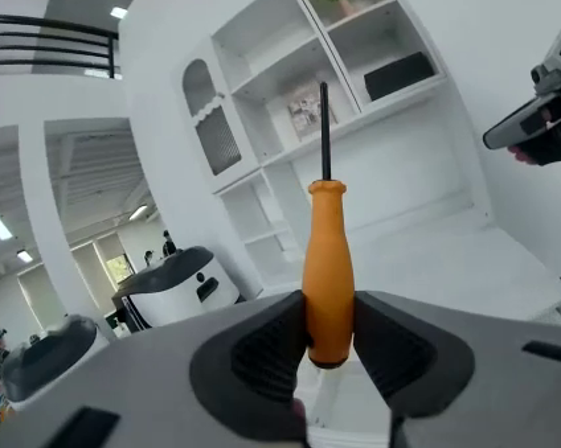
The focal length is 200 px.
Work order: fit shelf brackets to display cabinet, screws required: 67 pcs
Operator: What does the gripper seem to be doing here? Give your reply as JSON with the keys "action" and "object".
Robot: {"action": "holding", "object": "screwdriver"}
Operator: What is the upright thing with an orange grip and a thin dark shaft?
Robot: A screwdriver
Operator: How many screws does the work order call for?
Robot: 67 pcs
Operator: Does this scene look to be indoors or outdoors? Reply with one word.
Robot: Indoors
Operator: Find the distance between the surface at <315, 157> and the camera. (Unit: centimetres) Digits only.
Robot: 85.8
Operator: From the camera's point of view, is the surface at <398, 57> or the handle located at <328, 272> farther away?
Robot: surface at <398, 57>
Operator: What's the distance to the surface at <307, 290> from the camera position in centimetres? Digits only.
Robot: 10.8
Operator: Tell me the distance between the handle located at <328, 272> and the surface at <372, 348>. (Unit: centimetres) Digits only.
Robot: 4.6
